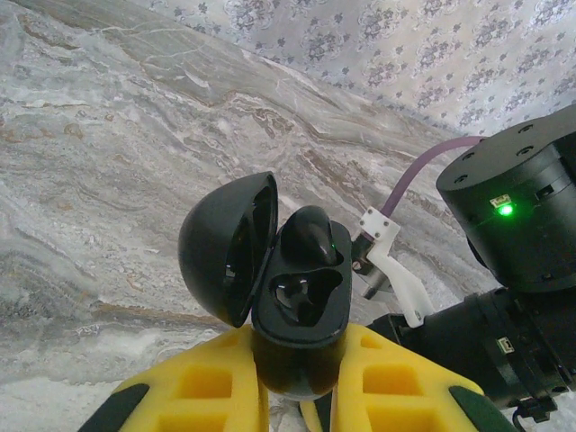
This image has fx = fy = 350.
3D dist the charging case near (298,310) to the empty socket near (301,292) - 0.4 centimeters
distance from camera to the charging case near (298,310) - 7.4 centimeters
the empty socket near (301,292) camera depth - 7.7 centimeters
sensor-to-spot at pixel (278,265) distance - 7.9 centimeters
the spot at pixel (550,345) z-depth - 15.5 centimeters
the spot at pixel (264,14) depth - 48.0 centimeters
